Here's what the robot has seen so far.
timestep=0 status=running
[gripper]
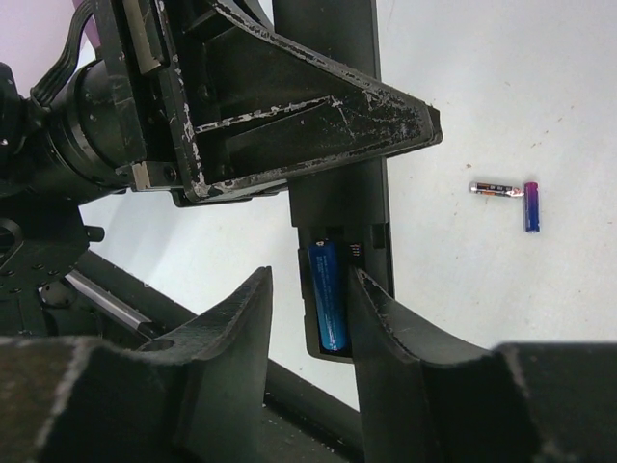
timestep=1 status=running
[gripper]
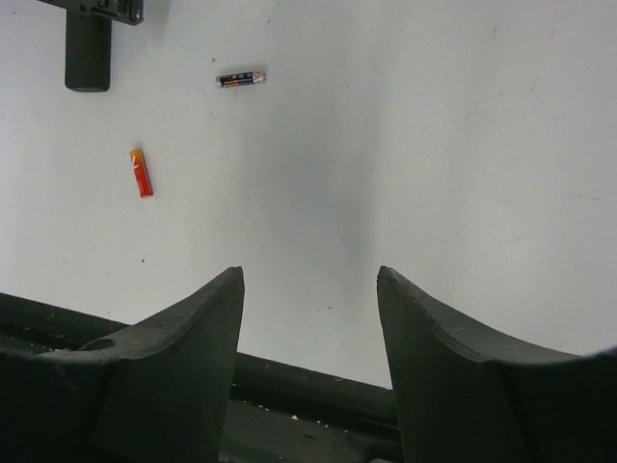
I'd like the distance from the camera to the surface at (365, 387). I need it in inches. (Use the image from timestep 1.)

12.2 inches

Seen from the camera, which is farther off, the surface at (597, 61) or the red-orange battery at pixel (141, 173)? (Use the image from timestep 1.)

The red-orange battery at pixel (141, 173)

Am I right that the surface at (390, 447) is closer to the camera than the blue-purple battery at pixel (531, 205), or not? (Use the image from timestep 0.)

Yes

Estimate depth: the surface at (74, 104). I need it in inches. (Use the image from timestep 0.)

6.4 inches

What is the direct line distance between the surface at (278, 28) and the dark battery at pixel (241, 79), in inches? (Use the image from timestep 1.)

2.1 inches

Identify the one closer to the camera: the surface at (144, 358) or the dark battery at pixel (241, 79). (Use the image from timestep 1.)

The surface at (144, 358)

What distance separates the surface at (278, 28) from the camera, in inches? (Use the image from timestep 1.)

12.3 inches

